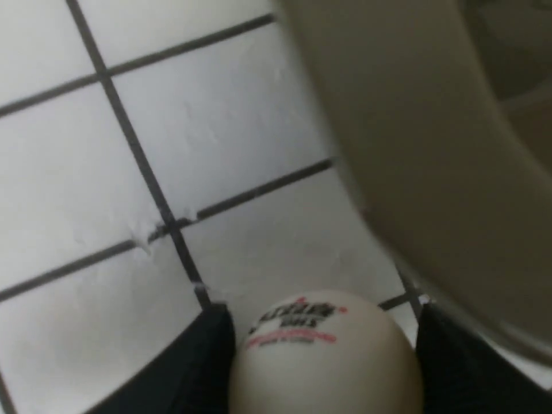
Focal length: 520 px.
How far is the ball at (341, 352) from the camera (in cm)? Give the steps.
True span ≈ 3.5 cm
Endpoints: (237, 352), (414, 352)
Span in pixels = 414 - 237 = 177 px
Distance = focal length * true span / span in pixels = 520 * 3.5 / 177 = 10.3 cm
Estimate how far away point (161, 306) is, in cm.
12.3
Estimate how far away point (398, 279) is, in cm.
13.4
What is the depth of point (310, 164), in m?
0.132
